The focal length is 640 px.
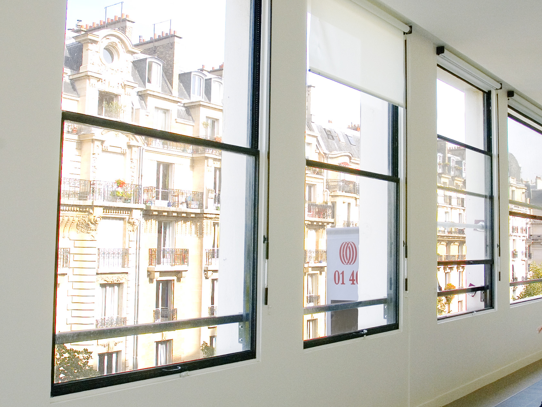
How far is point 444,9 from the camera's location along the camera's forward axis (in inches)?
180

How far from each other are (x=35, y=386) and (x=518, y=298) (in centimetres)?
618

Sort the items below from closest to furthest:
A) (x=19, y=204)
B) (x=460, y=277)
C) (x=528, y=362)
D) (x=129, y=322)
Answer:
1. (x=19, y=204)
2. (x=129, y=322)
3. (x=460, y=277)
4. (x=528, y=362)

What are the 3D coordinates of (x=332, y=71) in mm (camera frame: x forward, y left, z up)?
(4219, -413, 879)

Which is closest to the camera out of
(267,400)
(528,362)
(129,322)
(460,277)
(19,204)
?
(19,204)

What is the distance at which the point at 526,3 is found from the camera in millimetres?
4377

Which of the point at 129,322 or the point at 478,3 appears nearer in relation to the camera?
the point at 129,322

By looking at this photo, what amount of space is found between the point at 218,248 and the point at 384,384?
1894 millimetres

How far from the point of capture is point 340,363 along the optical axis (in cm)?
414

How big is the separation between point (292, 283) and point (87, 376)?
140cm

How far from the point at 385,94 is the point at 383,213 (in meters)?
0.90

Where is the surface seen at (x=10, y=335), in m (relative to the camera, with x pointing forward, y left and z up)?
(2.44, 0.96, -0.49)

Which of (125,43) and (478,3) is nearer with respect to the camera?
(125,43)

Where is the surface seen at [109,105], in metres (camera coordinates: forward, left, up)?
(2.90, 0.72, 0.44)

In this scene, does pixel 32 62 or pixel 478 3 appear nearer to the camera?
pixel 32 62

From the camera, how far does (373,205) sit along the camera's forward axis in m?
4.74

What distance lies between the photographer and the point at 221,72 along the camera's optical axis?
354 cm

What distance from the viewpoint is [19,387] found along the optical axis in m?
2.46

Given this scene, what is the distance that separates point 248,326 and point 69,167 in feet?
4.53

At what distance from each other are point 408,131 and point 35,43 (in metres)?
3.16

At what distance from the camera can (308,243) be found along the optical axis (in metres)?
4.06

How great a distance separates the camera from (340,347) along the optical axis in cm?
414

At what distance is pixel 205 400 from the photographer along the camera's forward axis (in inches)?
126
